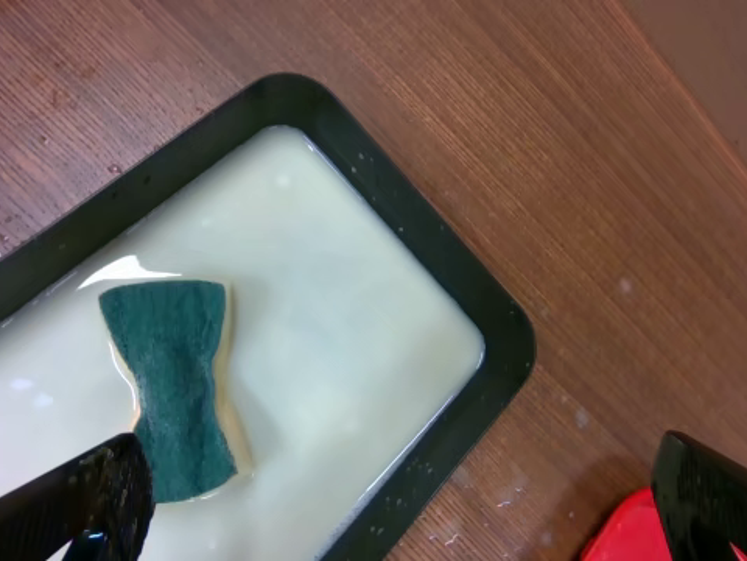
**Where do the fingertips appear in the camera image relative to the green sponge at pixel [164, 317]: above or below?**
below

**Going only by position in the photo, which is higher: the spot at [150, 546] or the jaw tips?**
the jaw tips

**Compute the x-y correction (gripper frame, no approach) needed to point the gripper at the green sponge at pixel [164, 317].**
9.5 cm left, then 2.9 cm down

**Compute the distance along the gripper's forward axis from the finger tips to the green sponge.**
10.5 cm

